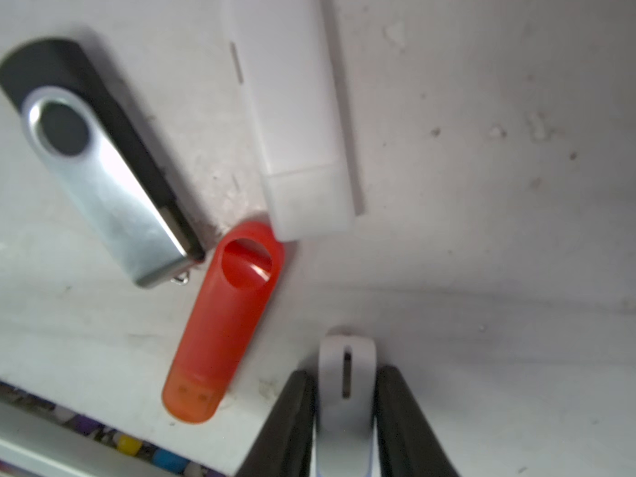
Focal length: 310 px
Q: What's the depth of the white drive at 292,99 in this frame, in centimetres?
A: about 7 centimetres
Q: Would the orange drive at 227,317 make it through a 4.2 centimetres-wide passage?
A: yes
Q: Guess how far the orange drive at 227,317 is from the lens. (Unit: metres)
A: about 0.08 metres
